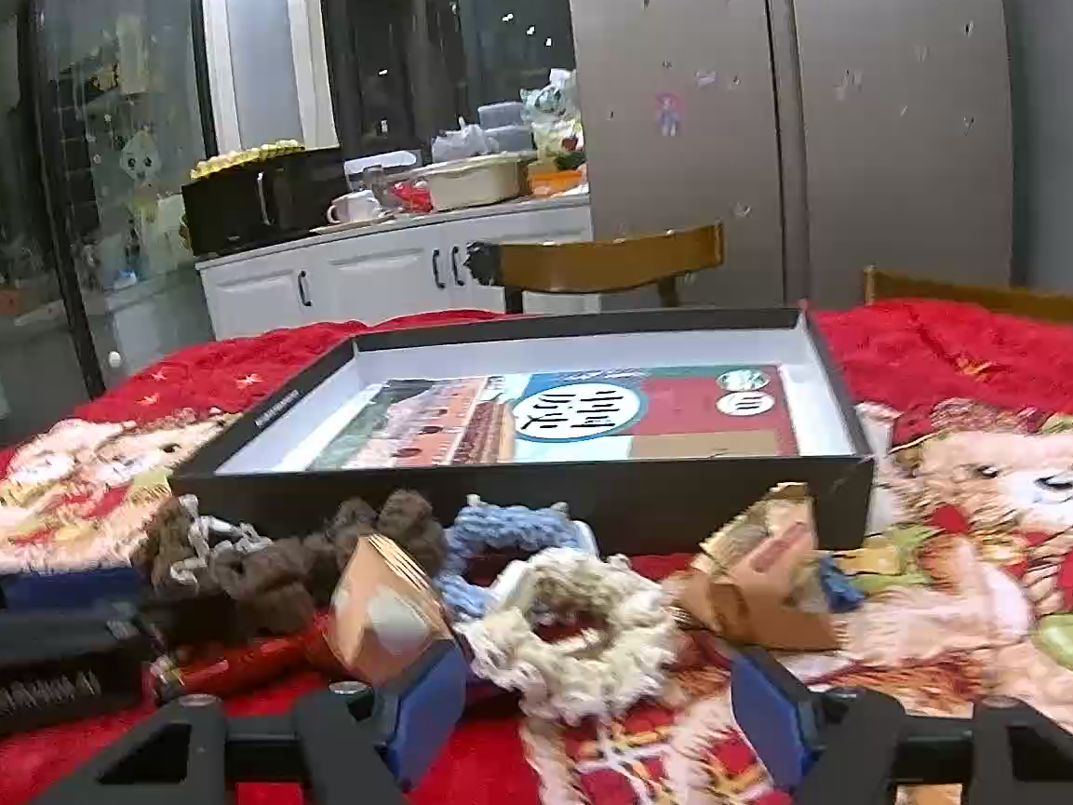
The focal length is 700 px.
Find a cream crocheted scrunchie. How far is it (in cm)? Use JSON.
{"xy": [597, 672], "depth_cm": 19.1}
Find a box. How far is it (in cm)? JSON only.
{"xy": [654, 420], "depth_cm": 37.4}
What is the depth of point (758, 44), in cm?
115.8
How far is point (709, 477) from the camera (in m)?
0.252
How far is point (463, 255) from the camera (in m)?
1.819
